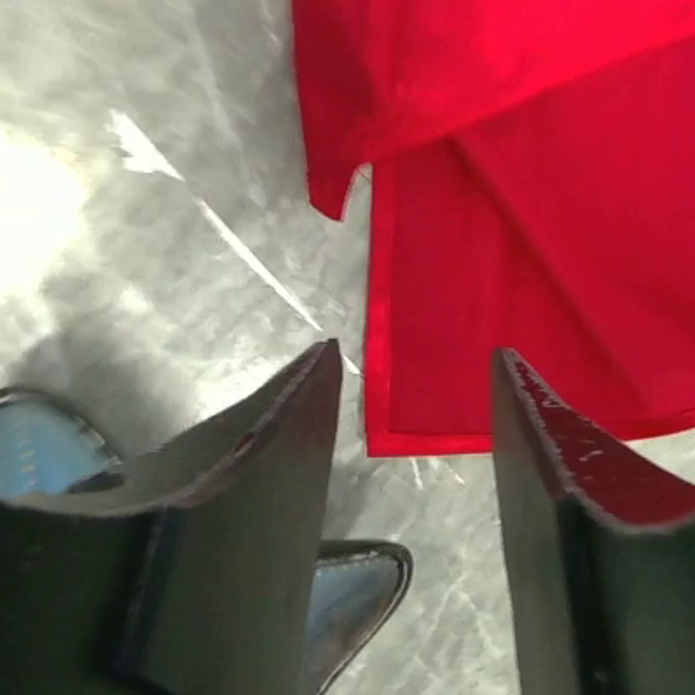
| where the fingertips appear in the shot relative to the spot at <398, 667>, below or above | above |
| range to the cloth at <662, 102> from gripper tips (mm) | 202 |
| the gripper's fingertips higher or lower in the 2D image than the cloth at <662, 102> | lower |
